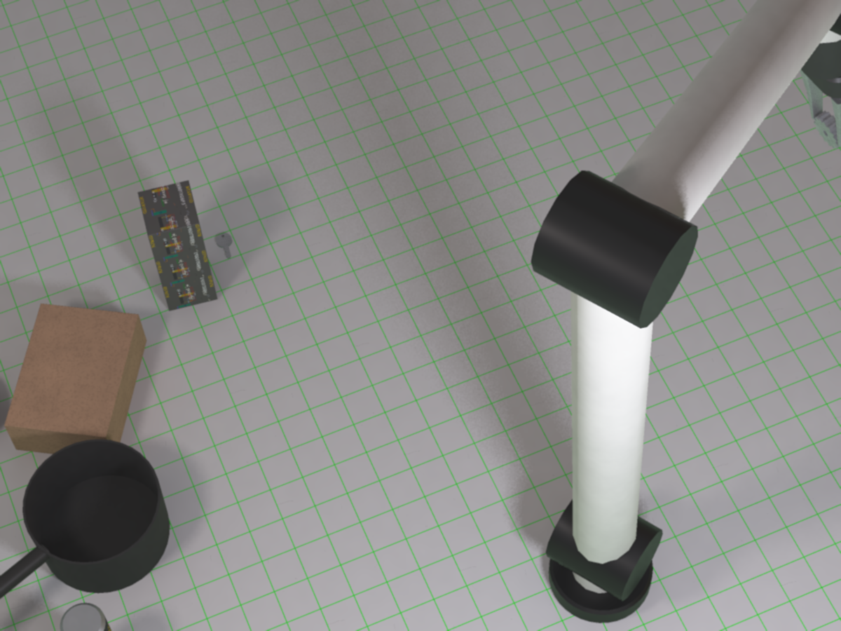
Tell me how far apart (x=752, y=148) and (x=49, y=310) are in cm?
101.3

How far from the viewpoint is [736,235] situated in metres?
2.497

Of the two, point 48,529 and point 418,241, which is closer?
point 48,529

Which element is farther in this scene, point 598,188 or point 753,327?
point 753,327

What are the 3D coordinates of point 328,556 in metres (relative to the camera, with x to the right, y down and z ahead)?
(-0.116, 0.303, 2.265)

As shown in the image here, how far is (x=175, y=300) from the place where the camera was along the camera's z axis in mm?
2442

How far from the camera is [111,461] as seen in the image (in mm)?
2296

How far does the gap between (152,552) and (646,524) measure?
611 mm

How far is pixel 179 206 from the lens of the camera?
2.324 m

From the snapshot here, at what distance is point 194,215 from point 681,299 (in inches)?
26.29

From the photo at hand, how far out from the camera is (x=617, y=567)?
210.0 centimetres

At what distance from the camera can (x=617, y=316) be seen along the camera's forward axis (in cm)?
150.4

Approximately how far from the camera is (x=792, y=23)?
5.617ft

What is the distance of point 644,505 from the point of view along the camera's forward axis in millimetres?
2289

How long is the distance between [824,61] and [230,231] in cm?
93.8

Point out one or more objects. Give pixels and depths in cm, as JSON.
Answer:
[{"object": "box", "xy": [177, 245], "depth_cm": 233.6}]

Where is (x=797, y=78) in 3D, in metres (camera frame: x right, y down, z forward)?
(0.554, -0.348, 2.638)

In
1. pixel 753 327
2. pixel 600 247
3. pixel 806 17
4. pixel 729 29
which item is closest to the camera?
pixel 600 247
